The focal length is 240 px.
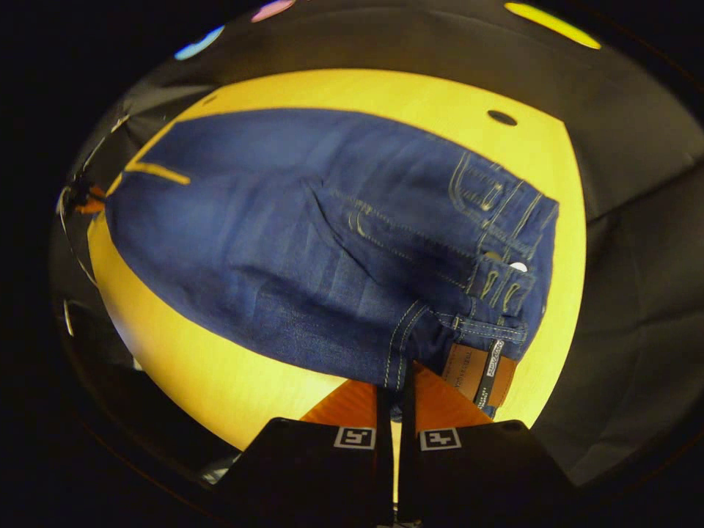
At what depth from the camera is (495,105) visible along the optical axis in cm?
23.4

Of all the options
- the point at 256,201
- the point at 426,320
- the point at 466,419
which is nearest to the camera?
the point at 466,419

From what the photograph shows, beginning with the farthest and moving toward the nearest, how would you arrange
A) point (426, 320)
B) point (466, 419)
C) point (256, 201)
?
point (256, 201) > point (426, 320) > point (466, 419)

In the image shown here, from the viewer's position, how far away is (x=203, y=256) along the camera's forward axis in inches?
8.01

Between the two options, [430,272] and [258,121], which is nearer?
[430,272]

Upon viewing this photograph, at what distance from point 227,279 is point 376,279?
0.434 feet

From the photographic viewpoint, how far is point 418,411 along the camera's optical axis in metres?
0.082

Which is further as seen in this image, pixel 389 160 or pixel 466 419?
pixel 389 160

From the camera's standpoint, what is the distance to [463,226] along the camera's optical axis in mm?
179

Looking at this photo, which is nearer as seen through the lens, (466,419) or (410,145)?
(466,419)

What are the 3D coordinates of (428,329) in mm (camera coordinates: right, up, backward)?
(52, -52, -151)

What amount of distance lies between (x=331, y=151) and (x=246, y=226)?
11.9 cm

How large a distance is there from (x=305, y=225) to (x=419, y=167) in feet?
0.404

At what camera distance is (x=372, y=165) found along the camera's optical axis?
207 mm

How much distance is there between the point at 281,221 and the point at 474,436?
0.214 metres

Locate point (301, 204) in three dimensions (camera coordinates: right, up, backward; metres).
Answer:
(-0.047, 0.061, -0.207)

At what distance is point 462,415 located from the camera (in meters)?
0.072

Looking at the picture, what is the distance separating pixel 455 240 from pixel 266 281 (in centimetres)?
15.8

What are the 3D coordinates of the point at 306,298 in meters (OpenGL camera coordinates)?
(-0.035, -0.029, -0.176)

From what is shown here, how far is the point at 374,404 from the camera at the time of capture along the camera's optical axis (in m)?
0.093

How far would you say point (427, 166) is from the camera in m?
0.201

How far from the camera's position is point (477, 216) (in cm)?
18.0

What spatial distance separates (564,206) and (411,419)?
28.8 cm
